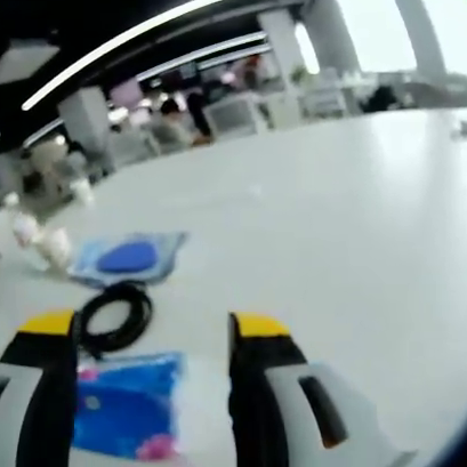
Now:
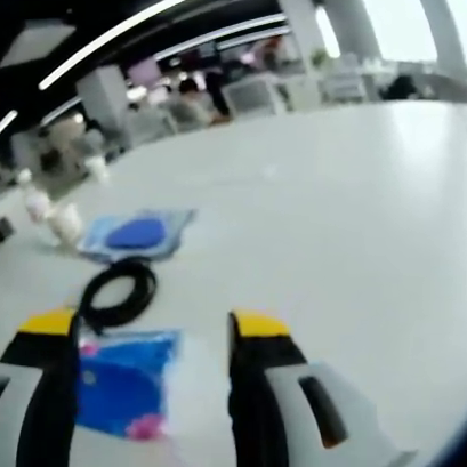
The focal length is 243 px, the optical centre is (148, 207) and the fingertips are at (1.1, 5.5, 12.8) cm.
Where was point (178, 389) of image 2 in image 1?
[185, 409]
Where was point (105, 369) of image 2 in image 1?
[108, 393]
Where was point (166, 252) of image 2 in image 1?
[159, 276]
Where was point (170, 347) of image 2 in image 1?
[174, 369]
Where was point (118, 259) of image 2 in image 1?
[111, 283]
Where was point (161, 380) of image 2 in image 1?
[169, 402]
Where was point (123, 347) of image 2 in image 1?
[125, 371]
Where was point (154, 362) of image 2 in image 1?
[161, 385]
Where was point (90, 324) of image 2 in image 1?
[88, 349]
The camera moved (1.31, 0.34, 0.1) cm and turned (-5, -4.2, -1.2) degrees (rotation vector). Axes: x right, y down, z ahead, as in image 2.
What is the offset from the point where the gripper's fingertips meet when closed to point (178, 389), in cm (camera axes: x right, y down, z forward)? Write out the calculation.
In image 1: (185, 409)
Lens distortion: too large to triangulate
Estimated depth: about 15.7 cm
Right of the camera: about 2.4 cm
Down from the camera: about 14.9 cm
Offset = (right, down, depth) - fingertips = (2.4, 14.9, 15.7) - (1.1, 5.5, 12.8) = (1.3, 9.4, 2.9) cm
Between the fingers? no
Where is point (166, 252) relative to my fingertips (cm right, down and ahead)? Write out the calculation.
In image 1: (159, 276)
Lens distortion: small
Without the rotation = (159, 276) rotated by (5, 4.2, 1.2) degrees = (175, 254)
Parallax in x = 175 - 166 = 9 px, too small to triangulate
Estimated depth: about 32.2 cm
Right of the camera: about 2.3 cm
Down from the camera: about 6.2 cm
Offset = (right, down, depth) - fingertips = (2.3, 6.2, 32.2) - (1.1, 5.5, 12.8) = (1.2, 0.7, 19.4) cm
Between the fingers? no
